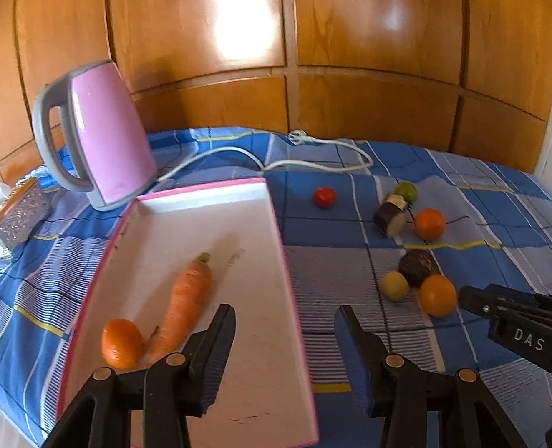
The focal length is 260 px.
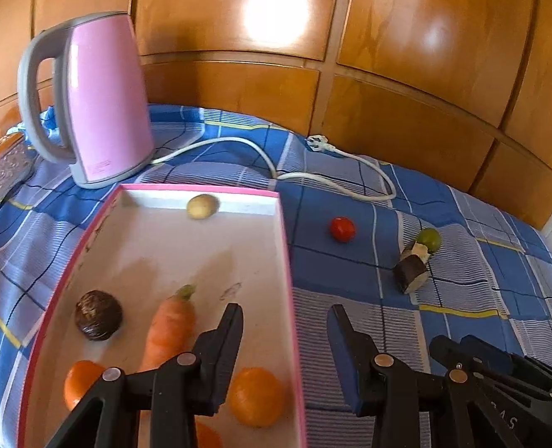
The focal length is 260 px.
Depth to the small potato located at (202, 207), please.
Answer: roughly 25.9 cm
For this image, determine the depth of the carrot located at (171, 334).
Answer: roughly 14.4 cm
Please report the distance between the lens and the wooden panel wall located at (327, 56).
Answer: roughly 36.7 cm
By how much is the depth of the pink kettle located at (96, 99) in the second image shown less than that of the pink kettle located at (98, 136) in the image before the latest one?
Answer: 7.0 cm
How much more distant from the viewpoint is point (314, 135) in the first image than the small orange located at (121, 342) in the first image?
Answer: roughly 37.4 cm
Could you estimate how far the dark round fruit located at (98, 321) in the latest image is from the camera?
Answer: roughly 14.2 cm
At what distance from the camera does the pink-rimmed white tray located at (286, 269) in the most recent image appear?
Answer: roughly 19.6 cm
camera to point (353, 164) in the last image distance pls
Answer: roughly 40.3 cm
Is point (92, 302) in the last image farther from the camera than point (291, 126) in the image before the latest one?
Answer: no
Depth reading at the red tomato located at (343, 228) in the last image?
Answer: roughly 27.2 cm
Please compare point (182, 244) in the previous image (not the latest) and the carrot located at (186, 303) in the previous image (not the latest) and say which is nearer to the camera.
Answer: the carrot located at (186, 303) in the previous image (not the latest)
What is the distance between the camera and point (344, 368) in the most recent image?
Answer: roughly 7.7 cm
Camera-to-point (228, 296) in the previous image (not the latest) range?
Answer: roughly 22.0 cm
